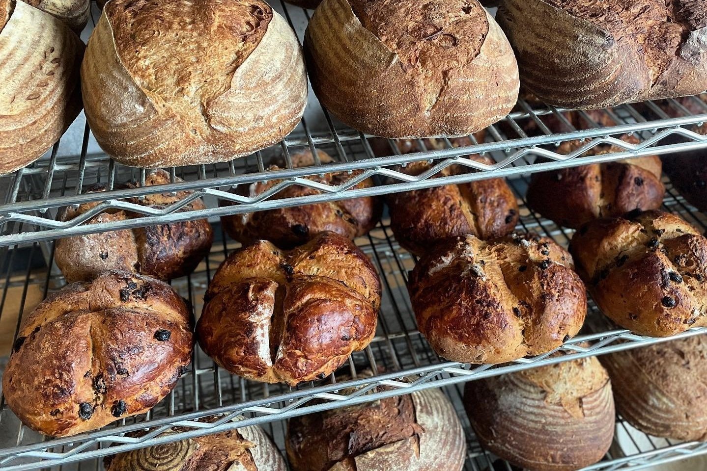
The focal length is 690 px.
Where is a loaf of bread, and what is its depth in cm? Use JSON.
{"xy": [290, 310], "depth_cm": 62.4}
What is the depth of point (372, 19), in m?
0.602
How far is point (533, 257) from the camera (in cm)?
70.4
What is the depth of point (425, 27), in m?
0.602
